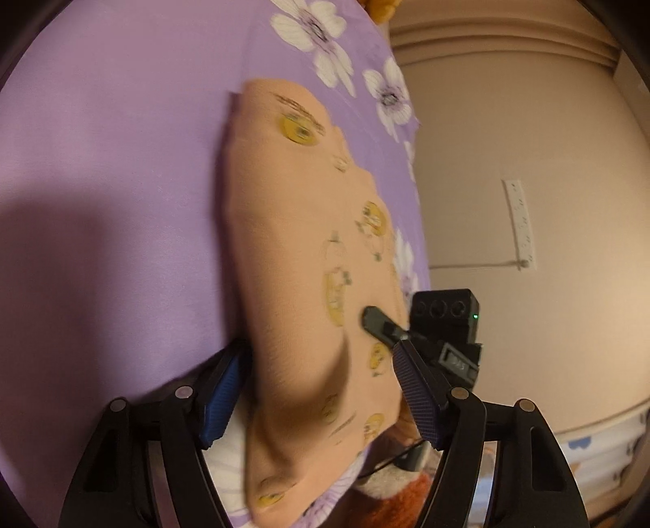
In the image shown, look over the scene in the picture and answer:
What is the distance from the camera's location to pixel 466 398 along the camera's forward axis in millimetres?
77

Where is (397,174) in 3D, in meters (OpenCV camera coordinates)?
(0.152, -0.216, 0.469)

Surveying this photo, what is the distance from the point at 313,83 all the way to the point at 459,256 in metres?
1.034

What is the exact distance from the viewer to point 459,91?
930 mm

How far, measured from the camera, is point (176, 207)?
0.279ft

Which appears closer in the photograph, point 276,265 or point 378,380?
point 276,265

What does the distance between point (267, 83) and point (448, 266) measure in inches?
43.61

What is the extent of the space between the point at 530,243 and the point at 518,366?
1.863 ft

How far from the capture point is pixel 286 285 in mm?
104

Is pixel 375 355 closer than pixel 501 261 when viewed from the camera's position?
Yes

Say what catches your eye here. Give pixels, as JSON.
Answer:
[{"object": "purple floral sheet", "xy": [102, 183]}]

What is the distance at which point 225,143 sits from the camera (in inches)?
4.19

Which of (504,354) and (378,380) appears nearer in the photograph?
(378,380)

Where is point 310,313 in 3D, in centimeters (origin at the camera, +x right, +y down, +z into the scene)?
(-0.6, 1.6, 11.4)

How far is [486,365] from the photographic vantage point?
933 millimetres

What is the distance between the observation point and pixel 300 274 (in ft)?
0.363

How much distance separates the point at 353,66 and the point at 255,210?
460mm

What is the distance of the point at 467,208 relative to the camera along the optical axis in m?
0.980
